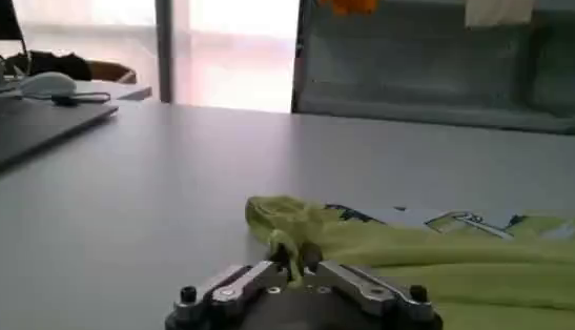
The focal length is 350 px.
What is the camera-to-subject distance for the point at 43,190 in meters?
0.290

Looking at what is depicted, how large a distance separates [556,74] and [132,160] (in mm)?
1620

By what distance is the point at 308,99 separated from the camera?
1.199 meters

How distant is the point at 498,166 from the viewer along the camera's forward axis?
455 millimetres

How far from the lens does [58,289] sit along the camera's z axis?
18.3 cm

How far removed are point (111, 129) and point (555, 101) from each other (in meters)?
1.583

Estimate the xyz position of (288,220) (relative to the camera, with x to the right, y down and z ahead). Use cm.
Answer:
(0.0, 3.9, 24.2)

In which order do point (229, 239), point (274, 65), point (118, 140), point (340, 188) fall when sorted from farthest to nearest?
point (274, 65)
point (118, 140)
point (340, 188)
point (229, 239)

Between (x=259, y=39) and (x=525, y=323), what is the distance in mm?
1663

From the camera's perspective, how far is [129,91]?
2.458 ft

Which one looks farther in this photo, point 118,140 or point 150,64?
point 150,64

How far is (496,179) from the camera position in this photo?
0.407 meters

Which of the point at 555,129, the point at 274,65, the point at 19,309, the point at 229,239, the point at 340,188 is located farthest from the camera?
the point at 274,65

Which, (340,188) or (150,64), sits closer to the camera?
(340,188)

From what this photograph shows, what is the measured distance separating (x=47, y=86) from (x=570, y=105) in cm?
164.1

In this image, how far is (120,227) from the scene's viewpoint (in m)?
0.247

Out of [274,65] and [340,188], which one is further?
[274,65]

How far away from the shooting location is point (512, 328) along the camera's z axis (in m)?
0.185

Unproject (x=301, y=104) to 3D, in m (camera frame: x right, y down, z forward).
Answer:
(0.045, -0.206, 1.197)

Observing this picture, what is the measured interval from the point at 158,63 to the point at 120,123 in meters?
1.388

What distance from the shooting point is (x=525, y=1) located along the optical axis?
1071 mm

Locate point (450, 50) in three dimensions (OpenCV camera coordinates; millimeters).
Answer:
(669, -469, 1463)

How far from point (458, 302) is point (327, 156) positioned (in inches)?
10.20
